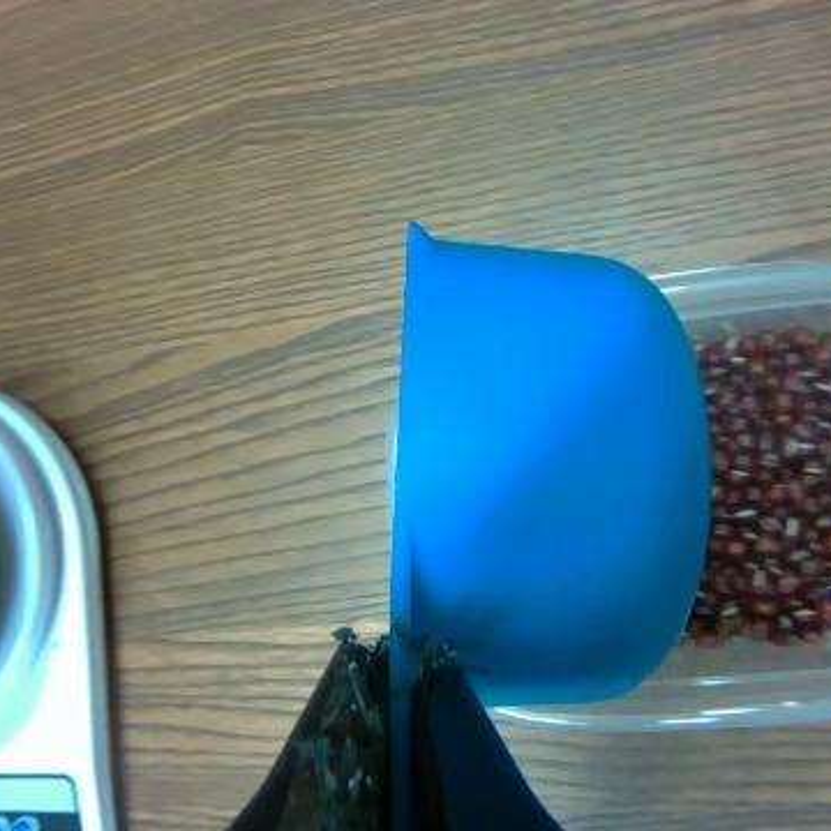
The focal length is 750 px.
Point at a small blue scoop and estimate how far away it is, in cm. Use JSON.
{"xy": [550, 446], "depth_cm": 9.8}
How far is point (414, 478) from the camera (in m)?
0.094
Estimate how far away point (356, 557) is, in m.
0.292
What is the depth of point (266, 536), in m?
0.302
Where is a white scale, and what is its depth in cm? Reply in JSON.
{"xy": [12, 774], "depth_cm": 30.0}
